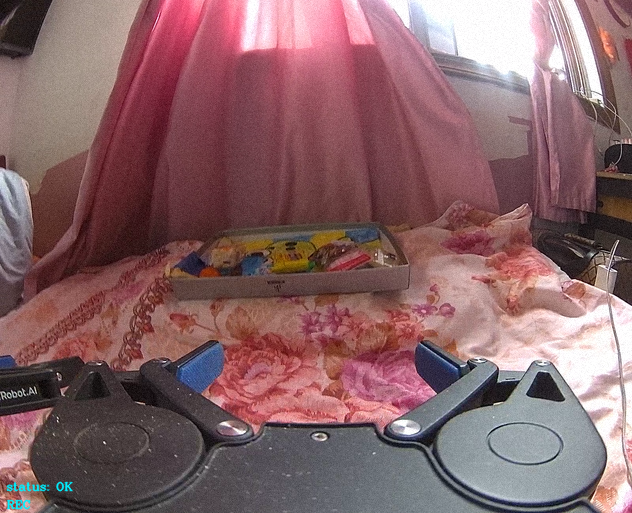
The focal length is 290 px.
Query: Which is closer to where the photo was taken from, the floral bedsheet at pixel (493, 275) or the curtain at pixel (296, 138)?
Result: floral bedsheet
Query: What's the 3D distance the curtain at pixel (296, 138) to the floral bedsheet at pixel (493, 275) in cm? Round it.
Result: 54
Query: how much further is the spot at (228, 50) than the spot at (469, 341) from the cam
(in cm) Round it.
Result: 26
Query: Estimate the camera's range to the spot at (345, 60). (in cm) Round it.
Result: 59
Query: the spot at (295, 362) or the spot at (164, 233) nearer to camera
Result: spot at (295, 362)
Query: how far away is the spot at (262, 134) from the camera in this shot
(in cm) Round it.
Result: 71
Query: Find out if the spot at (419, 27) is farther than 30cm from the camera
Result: Yes.
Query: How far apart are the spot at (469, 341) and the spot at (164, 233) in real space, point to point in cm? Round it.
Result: 76
